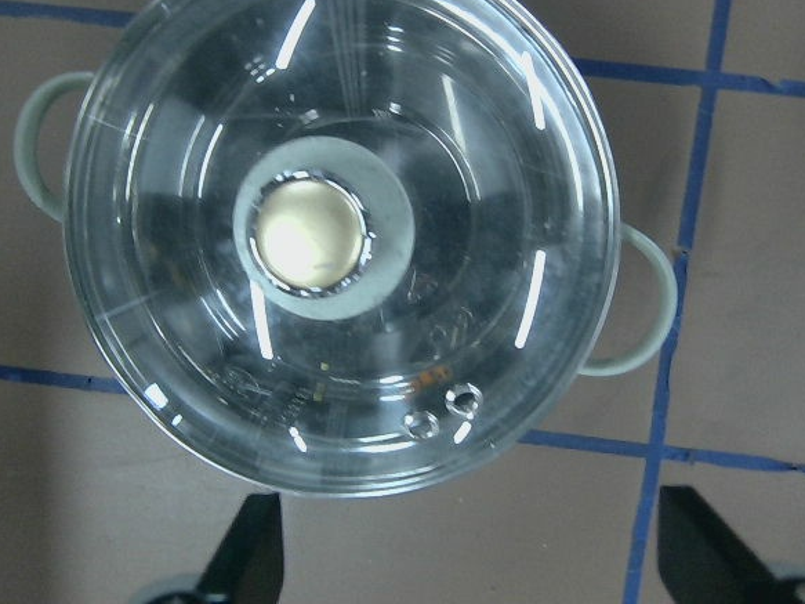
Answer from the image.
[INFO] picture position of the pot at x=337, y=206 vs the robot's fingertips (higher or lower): Higher.
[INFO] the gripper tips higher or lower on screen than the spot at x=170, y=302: Lower.
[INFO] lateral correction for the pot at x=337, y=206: Left.
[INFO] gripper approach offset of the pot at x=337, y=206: 6.5 centimetres.
